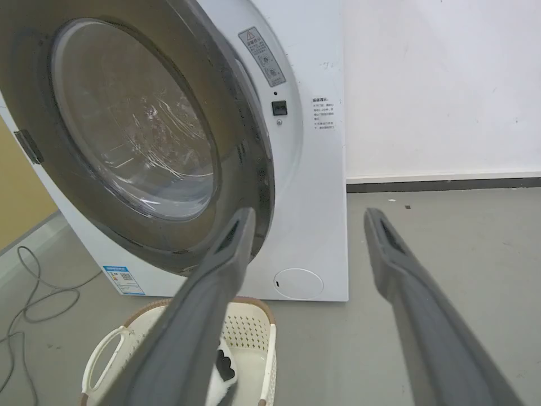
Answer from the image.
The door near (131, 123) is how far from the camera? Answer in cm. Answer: Looks like 53.6 cm.
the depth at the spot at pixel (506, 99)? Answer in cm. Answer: It's roughly 76.1 cm from the lens.
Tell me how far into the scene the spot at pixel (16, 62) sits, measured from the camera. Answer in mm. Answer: The camera is 438 mm from the spot at pixel (16, 62).
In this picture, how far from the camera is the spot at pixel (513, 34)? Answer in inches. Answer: The spot at pixel (513, 34) sits about 26.3 in away.
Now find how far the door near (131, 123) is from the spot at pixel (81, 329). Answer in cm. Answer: 58.5 cm or so.
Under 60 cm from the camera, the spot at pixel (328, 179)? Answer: Yes
